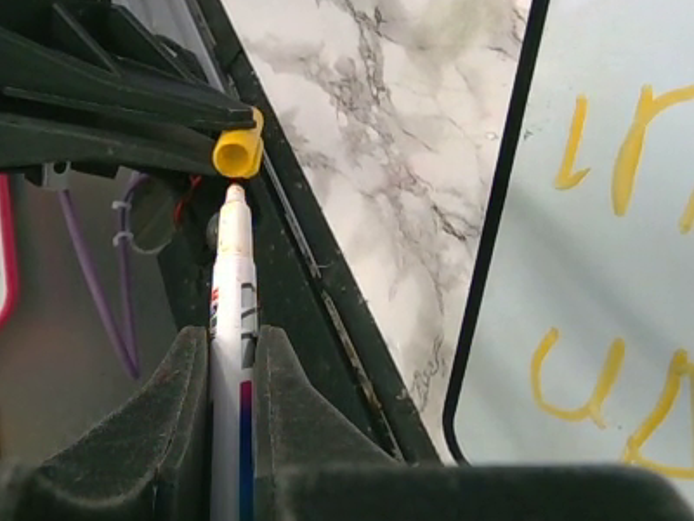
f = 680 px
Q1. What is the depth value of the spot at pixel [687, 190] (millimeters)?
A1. around 205 mm

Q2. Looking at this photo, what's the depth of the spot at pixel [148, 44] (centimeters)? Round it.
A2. around 22 cm

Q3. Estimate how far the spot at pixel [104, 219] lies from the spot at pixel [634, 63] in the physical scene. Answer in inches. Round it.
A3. around 20 in

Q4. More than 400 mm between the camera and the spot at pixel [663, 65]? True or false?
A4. false

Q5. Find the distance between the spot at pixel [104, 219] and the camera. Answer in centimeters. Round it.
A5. around 61 cm

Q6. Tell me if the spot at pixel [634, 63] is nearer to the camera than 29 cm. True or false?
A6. true

